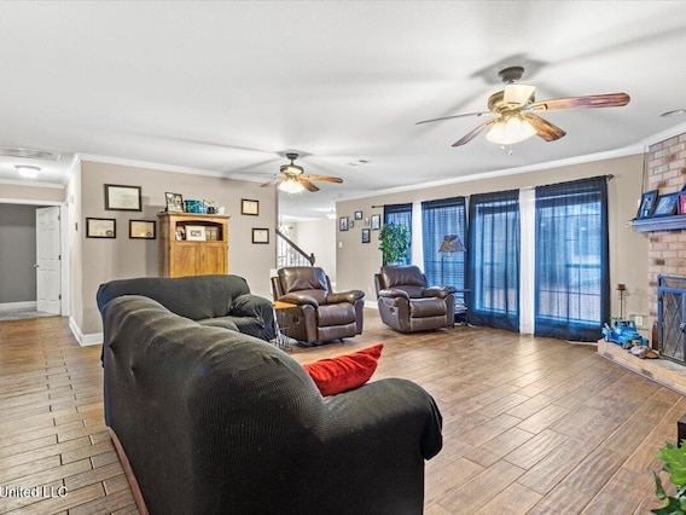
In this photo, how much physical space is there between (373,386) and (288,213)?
33.7ft

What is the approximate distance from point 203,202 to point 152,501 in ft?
14.5

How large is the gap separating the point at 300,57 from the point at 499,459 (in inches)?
102

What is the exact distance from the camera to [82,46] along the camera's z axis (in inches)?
89.5

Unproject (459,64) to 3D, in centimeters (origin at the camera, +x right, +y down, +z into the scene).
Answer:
(73, -121, 248)

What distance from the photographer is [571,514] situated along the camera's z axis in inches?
67.1

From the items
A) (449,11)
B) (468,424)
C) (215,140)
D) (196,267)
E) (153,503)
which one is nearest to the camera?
(153,503)

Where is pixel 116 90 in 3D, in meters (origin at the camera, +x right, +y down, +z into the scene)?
(-1.63, -1.21, 2.88)

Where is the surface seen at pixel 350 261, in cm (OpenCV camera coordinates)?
(16, 9, 825)

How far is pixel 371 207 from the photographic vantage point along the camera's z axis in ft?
25.7

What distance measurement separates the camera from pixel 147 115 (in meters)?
3.41

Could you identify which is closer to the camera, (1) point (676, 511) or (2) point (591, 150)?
(1) point (676, 511)

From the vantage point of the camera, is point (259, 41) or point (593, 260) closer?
point (259, 41)

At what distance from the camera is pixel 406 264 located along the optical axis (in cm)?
717

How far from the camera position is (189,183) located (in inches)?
221

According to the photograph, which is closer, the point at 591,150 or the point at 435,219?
the point at 591,150

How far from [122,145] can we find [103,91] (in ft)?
5.32

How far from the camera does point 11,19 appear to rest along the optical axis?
202 cm

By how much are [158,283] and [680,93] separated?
442 cm

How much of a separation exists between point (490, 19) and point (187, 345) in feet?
6.80

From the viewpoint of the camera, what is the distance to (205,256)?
5171 millimetres

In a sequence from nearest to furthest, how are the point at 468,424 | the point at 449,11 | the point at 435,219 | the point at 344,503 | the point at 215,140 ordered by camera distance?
the point at 344,503 → the point at 449,11 → the point at 468,424 → the point at 215,140 → the point at 435,219

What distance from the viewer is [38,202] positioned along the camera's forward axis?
21.6 feet
